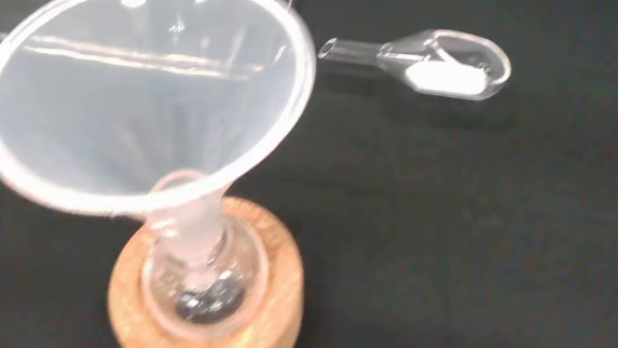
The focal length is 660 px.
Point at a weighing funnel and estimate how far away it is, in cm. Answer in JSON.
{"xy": [445, 69], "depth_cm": 37.5}
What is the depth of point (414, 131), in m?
0.36
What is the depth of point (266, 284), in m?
0.26
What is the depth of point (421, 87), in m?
0.38
